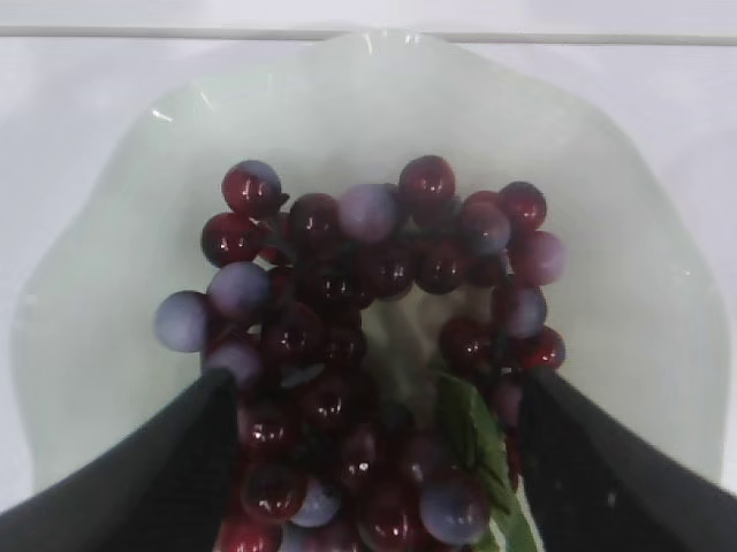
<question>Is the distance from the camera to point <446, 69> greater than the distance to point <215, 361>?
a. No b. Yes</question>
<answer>b</answer>
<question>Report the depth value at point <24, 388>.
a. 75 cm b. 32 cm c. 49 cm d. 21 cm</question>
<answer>d</answer>
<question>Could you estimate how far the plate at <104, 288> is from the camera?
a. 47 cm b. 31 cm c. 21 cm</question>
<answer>c</answer>
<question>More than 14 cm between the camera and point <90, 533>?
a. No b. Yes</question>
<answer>a</answer>
